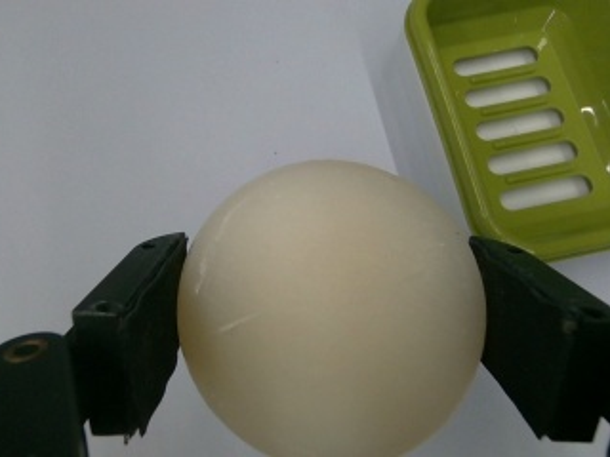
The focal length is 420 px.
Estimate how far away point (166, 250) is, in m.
0.086
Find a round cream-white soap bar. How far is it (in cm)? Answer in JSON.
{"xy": [332, 309], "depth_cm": 7.9}
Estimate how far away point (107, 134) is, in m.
0.210
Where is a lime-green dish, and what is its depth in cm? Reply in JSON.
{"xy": [561, 119], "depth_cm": 19.4}
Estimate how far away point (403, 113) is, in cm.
20.7
